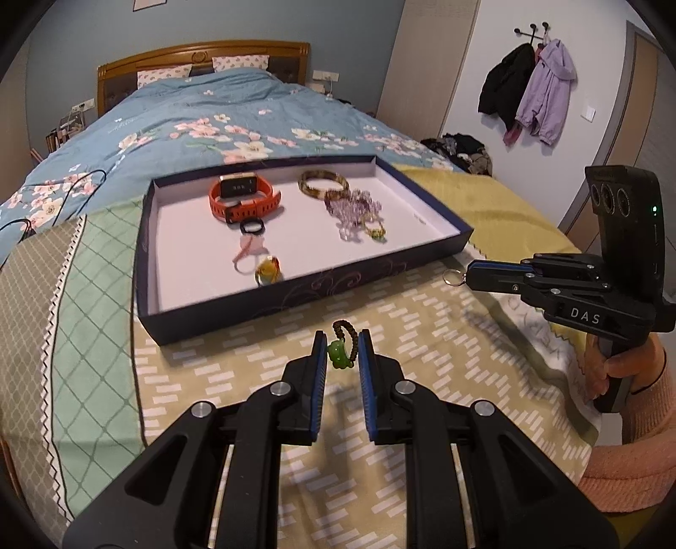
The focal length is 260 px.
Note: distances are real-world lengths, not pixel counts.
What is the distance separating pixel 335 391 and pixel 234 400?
5.9cm

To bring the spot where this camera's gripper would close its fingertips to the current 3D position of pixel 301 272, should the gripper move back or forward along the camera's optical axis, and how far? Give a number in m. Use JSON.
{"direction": "forward", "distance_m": 0.071}

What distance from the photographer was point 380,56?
1.90 m

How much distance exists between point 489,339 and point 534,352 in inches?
2.27

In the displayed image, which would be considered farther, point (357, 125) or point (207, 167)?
point (357, 125)

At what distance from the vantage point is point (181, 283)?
0.557 feet

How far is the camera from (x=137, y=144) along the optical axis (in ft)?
1.51

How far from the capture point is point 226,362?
0.14 meters

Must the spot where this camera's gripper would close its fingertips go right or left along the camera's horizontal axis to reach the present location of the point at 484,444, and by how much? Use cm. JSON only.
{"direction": "right", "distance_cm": 3.9}

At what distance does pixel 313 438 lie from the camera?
0.220 feet

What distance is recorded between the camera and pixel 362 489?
0.10 meters

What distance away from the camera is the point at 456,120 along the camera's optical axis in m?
1.62

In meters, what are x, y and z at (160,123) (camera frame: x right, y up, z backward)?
(-0.561, 0.462, -0.565)

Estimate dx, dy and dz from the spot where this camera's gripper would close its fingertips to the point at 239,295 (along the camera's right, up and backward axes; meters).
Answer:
(-0.058, 0.021, -0.010)

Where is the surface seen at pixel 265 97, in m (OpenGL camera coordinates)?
(-0.470, 1.094, -1.317)

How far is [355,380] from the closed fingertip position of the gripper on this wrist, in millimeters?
37

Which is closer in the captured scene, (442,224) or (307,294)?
(307,294)

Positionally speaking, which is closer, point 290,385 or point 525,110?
point 290,385

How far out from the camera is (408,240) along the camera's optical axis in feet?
0.85

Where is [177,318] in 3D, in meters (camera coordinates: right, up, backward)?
(-0.093, -0.026, -0.125)

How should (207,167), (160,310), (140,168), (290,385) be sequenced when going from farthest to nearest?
1. (140,168)
2. (207,167)
3. (160,310)
4. (290,385)

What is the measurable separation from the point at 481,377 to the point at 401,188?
0.824 ft

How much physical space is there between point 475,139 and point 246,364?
1.92 metres

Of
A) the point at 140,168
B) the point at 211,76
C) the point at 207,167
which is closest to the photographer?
the point at 207,167

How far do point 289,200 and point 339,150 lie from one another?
0.47 meters

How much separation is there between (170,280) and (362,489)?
0.626 ft

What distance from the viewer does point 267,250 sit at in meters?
0.21
